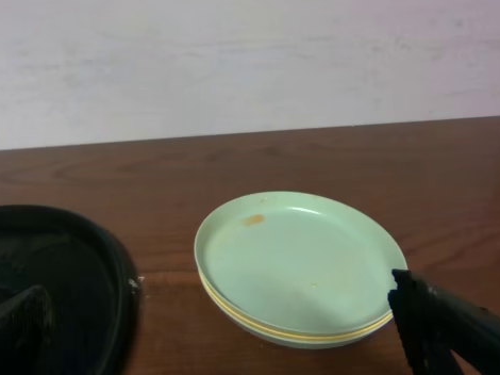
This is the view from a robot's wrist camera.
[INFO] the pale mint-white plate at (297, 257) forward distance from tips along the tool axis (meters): 0.204
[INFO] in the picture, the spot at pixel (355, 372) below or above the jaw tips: below
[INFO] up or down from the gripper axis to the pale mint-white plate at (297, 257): down
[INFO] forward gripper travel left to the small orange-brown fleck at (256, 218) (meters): 0.259
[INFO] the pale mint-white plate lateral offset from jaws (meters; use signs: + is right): +0.081
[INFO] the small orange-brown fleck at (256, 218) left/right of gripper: right
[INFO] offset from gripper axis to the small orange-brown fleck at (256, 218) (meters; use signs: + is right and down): +0.047, +0.125
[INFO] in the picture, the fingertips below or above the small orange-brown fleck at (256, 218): below
